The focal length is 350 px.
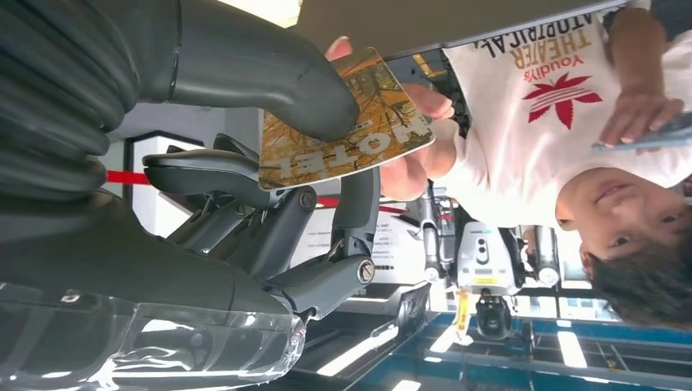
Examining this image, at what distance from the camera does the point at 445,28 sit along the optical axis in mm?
268

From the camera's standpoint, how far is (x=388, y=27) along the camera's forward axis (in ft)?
0.948

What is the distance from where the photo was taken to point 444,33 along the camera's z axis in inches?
10.58

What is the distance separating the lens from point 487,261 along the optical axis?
5.593 feet

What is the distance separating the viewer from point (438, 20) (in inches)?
10.65

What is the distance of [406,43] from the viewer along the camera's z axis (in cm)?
28.1
